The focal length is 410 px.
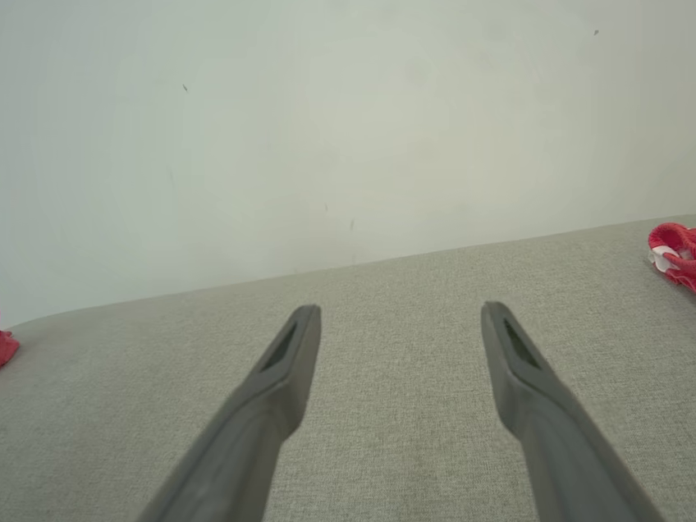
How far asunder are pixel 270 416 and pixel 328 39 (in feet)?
2.00

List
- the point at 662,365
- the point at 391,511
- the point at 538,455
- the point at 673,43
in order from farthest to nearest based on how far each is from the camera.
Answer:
the point at 673,43 → the point at 662,365 → the point at 391,511 → the point at 538,455

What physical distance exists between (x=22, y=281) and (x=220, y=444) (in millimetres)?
1012

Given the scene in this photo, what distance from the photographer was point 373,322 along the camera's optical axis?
1.160 feet

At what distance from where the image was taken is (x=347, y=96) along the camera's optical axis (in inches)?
24.13

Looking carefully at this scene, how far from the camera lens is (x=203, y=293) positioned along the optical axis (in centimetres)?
53.7

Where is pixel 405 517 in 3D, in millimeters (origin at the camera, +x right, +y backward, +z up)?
(28, -190, -131)

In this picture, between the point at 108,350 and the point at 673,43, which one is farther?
the point at 673,43

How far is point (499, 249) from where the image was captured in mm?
440

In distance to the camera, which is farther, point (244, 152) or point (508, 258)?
point (244, 152)

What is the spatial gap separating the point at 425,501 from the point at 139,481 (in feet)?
0.62

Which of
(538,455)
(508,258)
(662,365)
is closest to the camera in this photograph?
(538,455)

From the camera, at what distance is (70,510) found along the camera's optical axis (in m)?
0.26

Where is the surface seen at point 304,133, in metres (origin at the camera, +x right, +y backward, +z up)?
(-0.063, -0.645, 0.190)

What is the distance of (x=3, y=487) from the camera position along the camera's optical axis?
299 millimetres

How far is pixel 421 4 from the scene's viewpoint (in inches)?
21.66

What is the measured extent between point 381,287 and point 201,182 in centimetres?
42.6

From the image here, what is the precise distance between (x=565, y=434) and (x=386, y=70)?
0.60 m

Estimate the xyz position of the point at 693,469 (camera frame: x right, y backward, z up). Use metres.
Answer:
(0.170, -0.161, -0.102)

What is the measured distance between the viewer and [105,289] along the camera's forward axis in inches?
33.13

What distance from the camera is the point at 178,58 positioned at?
2.126 feet

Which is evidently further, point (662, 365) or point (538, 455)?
point (662, 365)

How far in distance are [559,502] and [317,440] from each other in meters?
0.21
